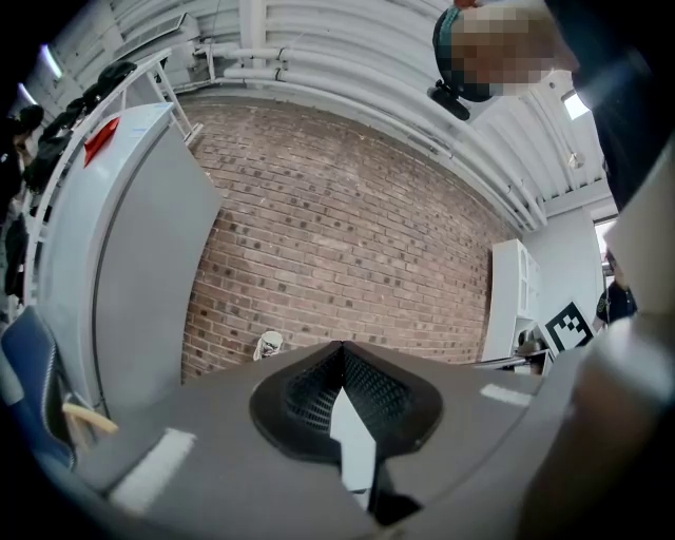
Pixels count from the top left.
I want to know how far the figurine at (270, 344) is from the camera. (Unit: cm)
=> Roughly 60.9 centimetres
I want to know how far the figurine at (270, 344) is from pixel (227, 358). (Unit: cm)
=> Roughly 31.0 centimetres
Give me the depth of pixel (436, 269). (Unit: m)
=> Roughly 1.004 metres
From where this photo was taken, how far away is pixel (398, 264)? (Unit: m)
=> Roughly 0.933 metres
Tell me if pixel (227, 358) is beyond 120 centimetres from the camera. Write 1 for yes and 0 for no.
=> 0
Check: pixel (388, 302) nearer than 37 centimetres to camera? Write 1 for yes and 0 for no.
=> 0
